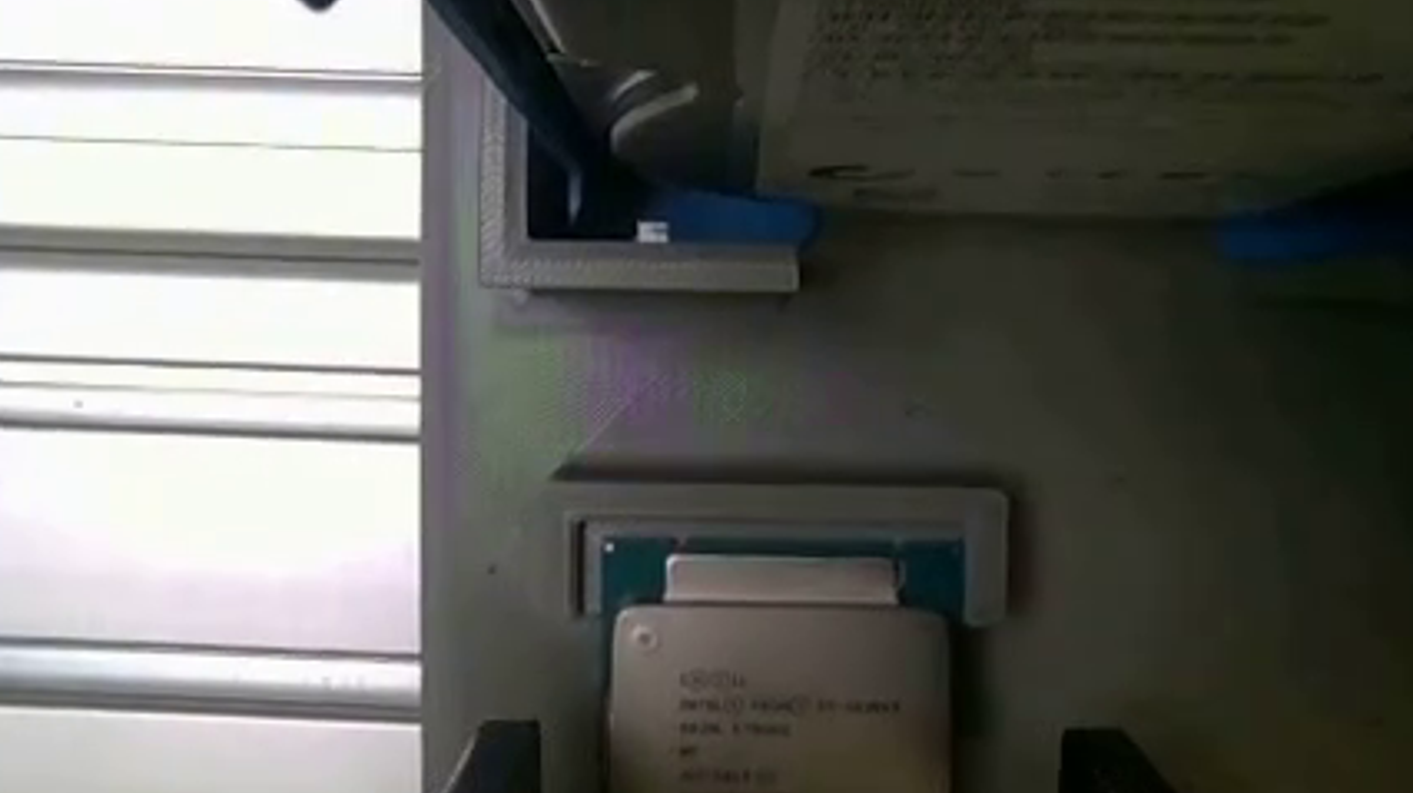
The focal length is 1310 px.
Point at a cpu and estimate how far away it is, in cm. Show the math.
Location: (777, 754)
Endpoints: (605, 746), (950, 746)
Size in pixels = 950 - 605 = 345 px
Real size ≈ 4.2 cm
Distance = focal length * real size / size in pixels = 1310 * 4.2 / 345 = 15.9 cm
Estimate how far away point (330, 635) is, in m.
0.181
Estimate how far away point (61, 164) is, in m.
0.179
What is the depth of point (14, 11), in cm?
17.8
